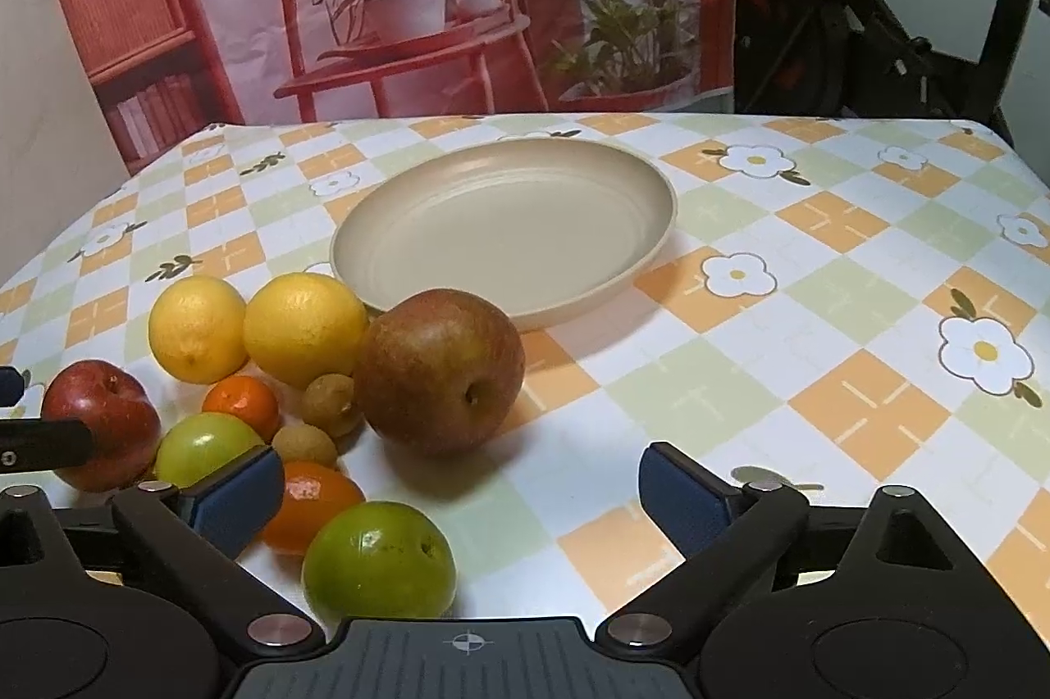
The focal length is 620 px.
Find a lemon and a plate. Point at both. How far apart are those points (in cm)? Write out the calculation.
Lemon: pixel (304, 324), depth ≈ 26.8 cm
Plate: pixel (540, 228), depth ≈ 36.3 cm
Difference across the image ≈ 12.9 cm
Depth difference = 36.3 - 26.8 = 9.5 cm
Straight-line distance = √(difference across the image² + depth difference²) = √(12.9² + 9.5²) = 16.0 cm
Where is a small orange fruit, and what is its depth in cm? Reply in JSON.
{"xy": [317, 491], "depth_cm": 20.6}
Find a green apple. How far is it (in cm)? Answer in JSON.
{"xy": [376, 560], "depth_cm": 16.7}
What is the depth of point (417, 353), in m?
0.217
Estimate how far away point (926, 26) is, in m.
0.962
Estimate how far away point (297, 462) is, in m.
0.222
